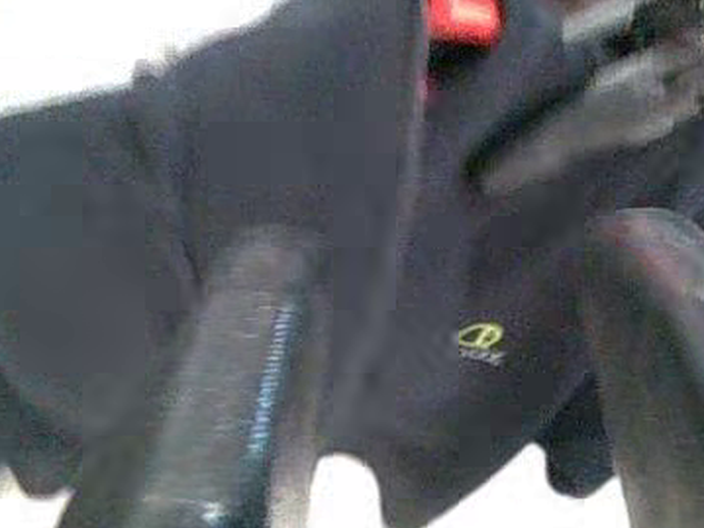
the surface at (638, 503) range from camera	82 millimeters.
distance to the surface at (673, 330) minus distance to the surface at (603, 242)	-22 millimeters.
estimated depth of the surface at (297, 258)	84 millimeters.
